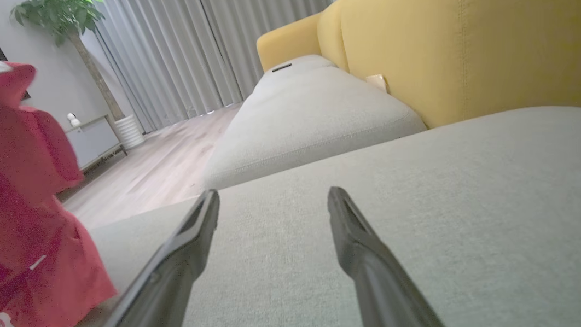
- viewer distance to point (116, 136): 2.85 m
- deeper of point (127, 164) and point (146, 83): point (146, 83)
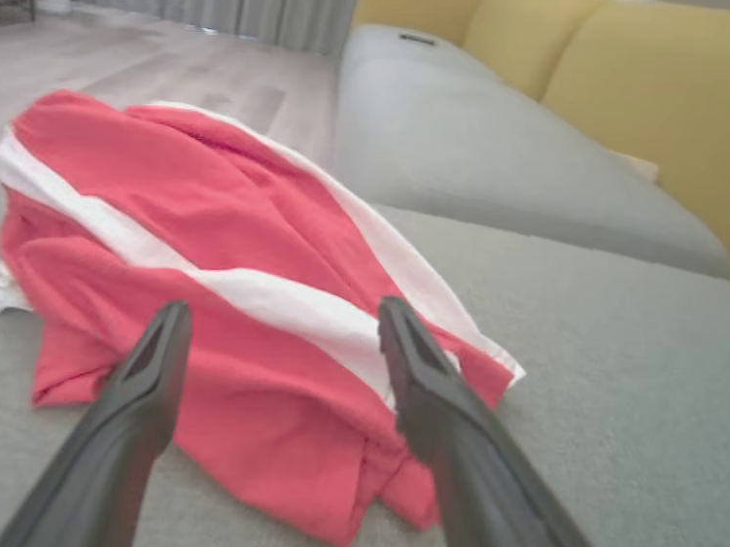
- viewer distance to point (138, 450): 0.07 m
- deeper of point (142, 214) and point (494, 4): point (494, 4)
